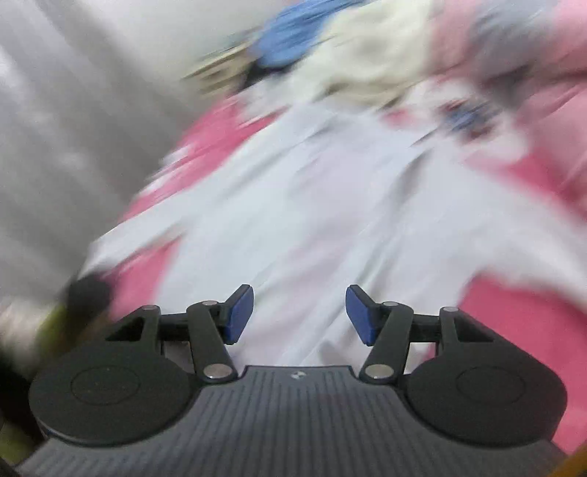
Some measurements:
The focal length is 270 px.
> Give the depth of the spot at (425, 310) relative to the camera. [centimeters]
21.4 centimeters
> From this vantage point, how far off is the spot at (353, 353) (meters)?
0.227 meters
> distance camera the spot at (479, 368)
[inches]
1.9 inches
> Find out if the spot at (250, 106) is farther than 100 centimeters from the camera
No
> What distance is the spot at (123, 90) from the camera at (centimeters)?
124.1 centimeters
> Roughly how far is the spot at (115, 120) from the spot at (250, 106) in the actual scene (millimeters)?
1175 millimeters
